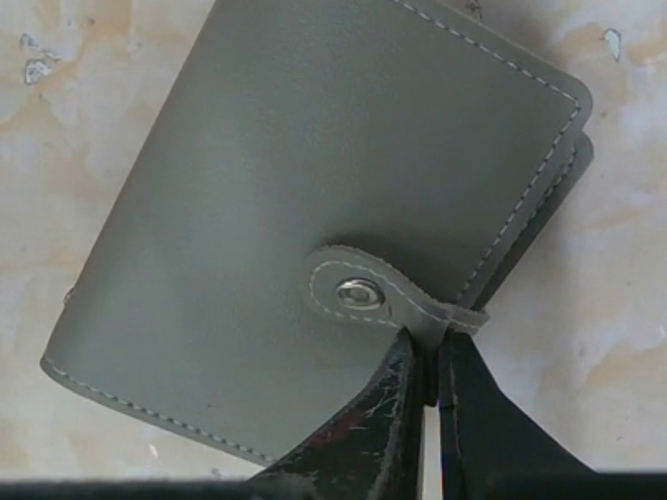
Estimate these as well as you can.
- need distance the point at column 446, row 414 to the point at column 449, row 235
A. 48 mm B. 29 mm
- A.
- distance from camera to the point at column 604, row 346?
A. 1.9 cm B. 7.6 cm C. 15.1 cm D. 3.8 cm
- C.
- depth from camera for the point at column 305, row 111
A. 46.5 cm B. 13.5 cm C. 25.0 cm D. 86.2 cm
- B.
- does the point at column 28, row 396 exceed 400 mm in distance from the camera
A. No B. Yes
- A.
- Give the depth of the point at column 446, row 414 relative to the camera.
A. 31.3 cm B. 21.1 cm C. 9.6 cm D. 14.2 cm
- C.
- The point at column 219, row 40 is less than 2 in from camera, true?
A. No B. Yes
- A.
